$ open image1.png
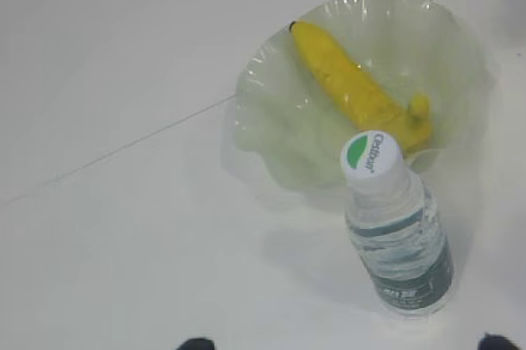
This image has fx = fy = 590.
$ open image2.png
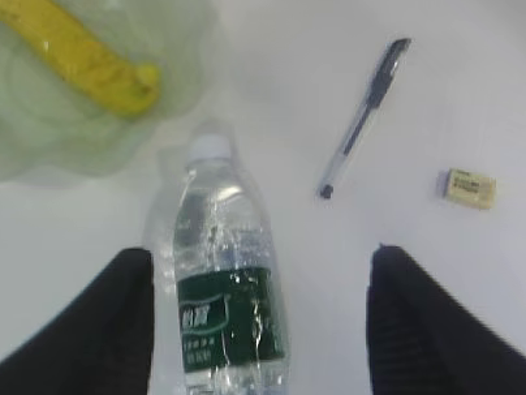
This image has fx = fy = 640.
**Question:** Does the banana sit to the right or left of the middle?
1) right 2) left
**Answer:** 2

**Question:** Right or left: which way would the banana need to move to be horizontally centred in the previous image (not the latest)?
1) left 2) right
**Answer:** 1

